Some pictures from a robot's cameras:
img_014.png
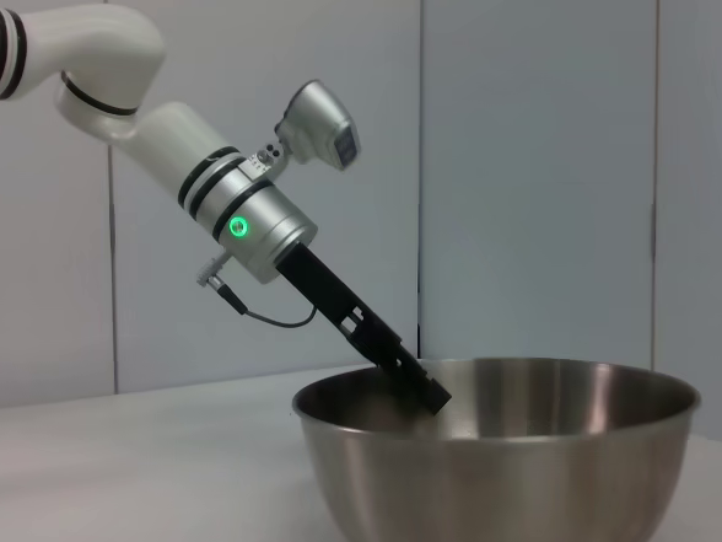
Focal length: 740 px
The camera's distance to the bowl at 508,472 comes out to 30.9cm.
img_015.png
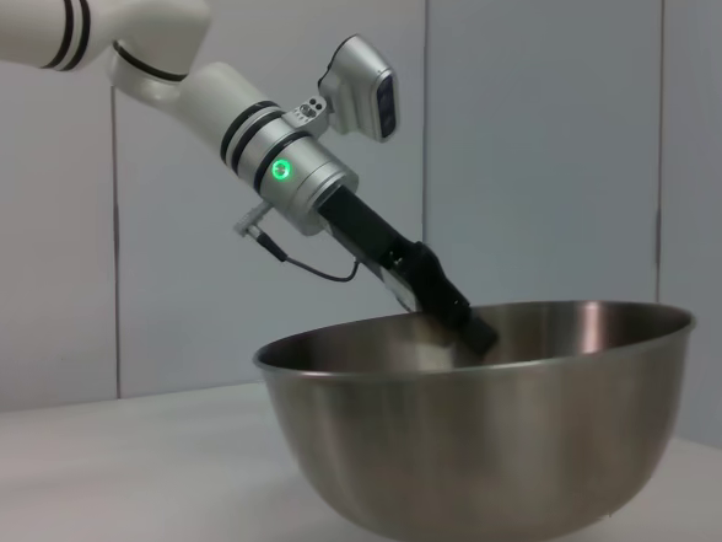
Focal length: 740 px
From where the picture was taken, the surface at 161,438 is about 66.1cm away.
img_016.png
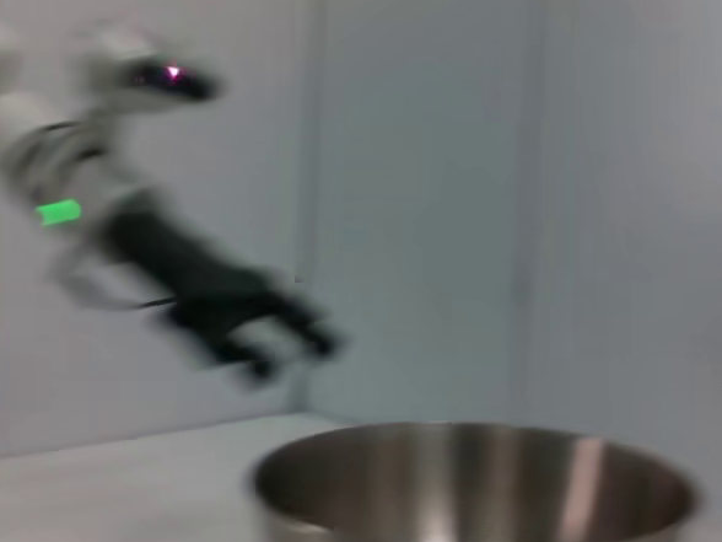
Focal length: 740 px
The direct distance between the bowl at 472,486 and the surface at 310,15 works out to 71.1cm.
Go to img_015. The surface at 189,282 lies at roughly 83.7cm from the camera.
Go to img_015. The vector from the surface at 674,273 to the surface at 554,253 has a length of 15.1cm.
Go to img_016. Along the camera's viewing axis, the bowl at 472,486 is 45.4cm out.
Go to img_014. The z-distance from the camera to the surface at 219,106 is 84.1cm.
